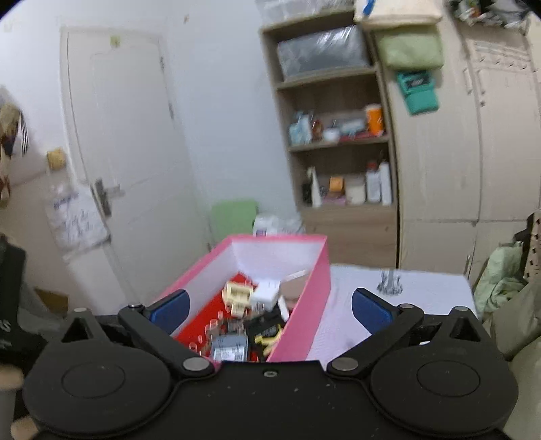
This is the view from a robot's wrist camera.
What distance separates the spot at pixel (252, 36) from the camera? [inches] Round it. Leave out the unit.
47
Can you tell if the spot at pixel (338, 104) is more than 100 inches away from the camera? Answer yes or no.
no
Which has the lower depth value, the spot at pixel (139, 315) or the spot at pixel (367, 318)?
spot at pixel (139, 315)
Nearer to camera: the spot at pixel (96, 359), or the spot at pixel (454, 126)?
spot at pixel (96, 359)
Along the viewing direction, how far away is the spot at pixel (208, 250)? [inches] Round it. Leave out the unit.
75
